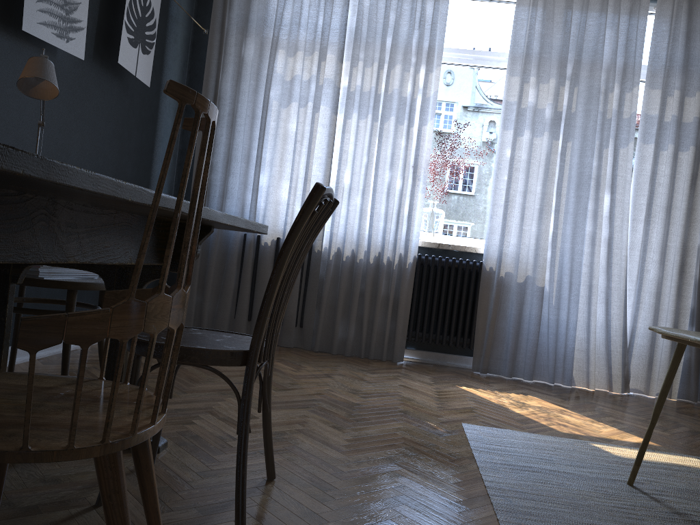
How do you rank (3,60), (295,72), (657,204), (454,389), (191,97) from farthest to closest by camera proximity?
(295,72) → (657,204) → (454,389) → (3,60) → (191,97)

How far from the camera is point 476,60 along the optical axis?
437cm

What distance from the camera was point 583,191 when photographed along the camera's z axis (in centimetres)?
391

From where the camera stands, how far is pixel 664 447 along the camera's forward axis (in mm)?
2628

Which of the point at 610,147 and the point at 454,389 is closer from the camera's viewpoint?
the point at 454,389

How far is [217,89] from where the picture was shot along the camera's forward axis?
13.7 feet

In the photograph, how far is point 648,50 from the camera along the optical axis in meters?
4.30

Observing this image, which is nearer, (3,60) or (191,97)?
(191,97)

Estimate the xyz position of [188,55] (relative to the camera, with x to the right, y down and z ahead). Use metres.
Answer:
(-1.16, -1.56, 4.36)

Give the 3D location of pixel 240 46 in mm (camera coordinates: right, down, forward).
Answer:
(-746, -1541, 4144)

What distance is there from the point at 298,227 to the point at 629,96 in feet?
10.9

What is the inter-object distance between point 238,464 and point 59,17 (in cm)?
223

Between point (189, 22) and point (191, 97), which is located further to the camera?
point (189, 22)

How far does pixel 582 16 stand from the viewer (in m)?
3.92

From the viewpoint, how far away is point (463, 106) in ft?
14.5

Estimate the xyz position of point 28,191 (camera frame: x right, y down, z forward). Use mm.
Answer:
(-552, -139, 1040)

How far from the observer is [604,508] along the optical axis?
1.79 m

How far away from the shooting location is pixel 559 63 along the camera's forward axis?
3953 millimetres

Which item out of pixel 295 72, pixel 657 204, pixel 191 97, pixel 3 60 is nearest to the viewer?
pixel 191 97

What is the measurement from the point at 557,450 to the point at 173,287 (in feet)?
6.04

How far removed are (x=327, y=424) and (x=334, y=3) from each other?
3.00 metres

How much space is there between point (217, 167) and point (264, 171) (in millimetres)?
340

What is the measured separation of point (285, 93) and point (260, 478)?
118 inches
